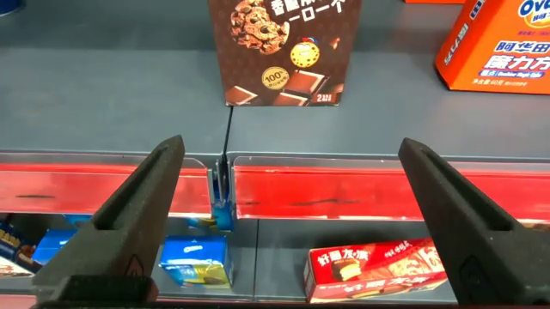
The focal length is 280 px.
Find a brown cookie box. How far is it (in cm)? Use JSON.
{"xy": [260, 29], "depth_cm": 17.4}
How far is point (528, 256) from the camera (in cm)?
6.8
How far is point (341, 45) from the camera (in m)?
0.182
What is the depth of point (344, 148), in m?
0.196
